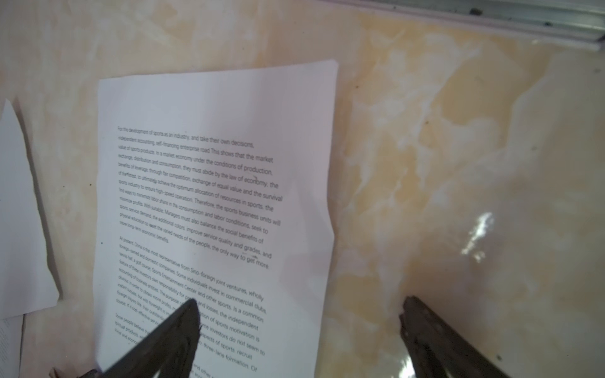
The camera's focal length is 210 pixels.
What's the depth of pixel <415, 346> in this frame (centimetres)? 8.5 centimeters
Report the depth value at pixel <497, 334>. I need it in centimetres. 8.2 centimeters
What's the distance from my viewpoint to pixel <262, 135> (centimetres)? 11.6 centimeters
